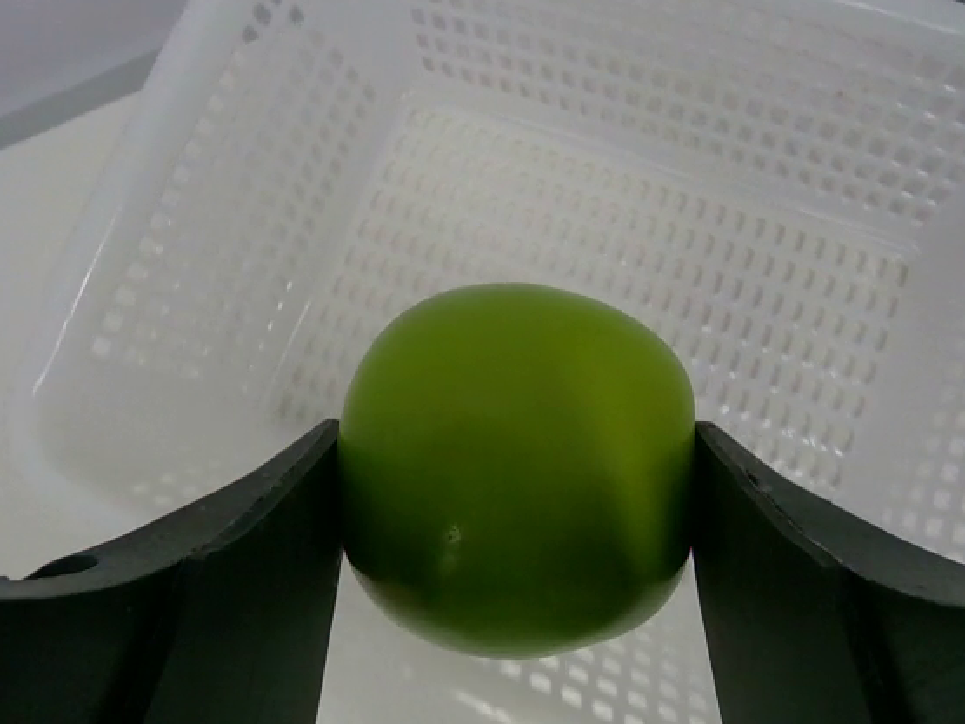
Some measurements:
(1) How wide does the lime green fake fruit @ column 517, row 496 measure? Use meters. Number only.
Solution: 0.064
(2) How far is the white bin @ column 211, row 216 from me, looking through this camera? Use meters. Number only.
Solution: 0.277
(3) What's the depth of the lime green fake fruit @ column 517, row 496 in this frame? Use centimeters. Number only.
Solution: 11.2
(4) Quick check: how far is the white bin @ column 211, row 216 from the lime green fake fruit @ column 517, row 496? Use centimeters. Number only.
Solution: 22.4
